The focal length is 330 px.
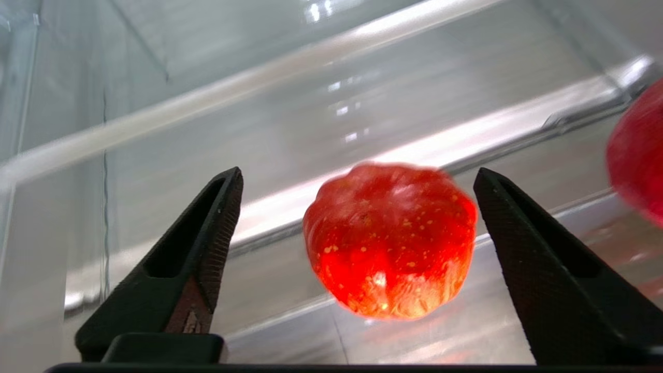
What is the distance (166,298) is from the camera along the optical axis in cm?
6.9

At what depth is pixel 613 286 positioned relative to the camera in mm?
71

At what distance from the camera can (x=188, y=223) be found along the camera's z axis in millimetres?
93

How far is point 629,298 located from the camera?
6.8 centimetres

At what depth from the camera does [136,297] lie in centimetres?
6.9

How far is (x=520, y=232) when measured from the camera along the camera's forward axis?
3.64 inches

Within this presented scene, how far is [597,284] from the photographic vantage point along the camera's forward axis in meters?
0.071

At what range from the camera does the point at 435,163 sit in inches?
10.82

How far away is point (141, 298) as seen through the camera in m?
0.069
